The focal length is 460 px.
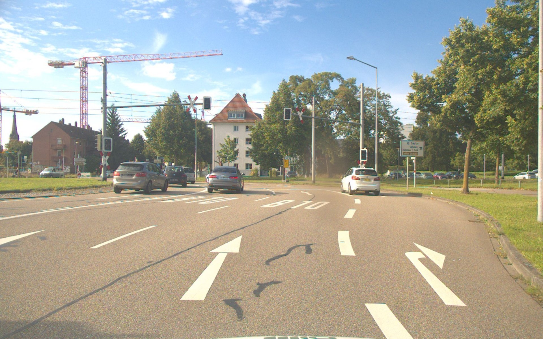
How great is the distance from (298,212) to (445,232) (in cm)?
561

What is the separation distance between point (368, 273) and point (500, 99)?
12.4 meters

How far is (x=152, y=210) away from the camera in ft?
49.5

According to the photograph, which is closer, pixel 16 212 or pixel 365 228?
pixel 365 228

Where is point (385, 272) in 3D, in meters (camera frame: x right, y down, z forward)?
(1.63, 1.51, 6.79)

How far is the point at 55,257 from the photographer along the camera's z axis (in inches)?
292

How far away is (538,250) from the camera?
802 centimetres

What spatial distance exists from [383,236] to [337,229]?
1.32 metres

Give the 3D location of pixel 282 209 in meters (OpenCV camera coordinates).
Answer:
(0.23, 1.46, 16.53)

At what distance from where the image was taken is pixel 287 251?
328 inches

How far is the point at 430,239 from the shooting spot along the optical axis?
32.8ft

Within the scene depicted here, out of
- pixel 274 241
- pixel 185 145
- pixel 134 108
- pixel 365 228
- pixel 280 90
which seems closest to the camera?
pixel 274 241

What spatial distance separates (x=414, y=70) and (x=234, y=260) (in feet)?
75.2

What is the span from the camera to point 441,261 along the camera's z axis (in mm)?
7773

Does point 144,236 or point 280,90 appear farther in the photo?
point 280,90

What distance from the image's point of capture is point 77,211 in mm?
14385

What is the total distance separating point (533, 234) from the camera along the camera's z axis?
32.5 feet

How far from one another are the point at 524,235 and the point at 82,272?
27.8 feet

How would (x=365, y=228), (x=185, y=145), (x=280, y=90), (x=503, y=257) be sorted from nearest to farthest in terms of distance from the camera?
(x=503, y=257) < (x=365, y=228) < (x=280, y=90) < (x=185, y=145)

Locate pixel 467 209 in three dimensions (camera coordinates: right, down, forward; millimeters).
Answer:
(7311, 1560, 17473)

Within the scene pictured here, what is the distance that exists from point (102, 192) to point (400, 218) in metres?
16.1

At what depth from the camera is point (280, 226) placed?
11608mm

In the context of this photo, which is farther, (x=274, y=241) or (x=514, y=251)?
(x=274, y=241)
